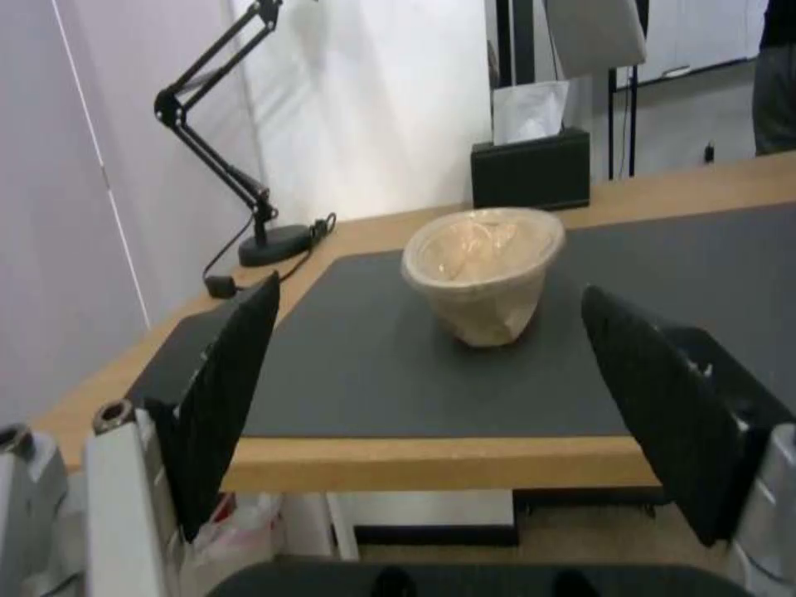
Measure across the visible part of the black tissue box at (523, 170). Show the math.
True size ≈ 19.4 cm
Opposite edges: (472, 173), (590, 167)
Size in pixels = √((590 - 472)² + (173 - 167)²) = 118 px
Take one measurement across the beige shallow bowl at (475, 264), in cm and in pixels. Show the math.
True size ≈ 13.5 cm
Opposite edges: (412, 237), (541, 292)
Size in pixels = √((541 - 412)² + (292 - 237)²) = 140 px
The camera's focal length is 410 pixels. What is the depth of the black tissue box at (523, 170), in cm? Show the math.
Depth = focal length · true size / size in pixels = 410 · 19.4 / 118 = 67.4 cm
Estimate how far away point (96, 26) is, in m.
0.898
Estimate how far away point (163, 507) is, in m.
0.075
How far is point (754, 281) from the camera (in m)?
0.394
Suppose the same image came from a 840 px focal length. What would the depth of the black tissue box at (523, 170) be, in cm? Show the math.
Depth = focal length · true size / size in pixels = 840 · 19.4 / 118 = 138.1 cm
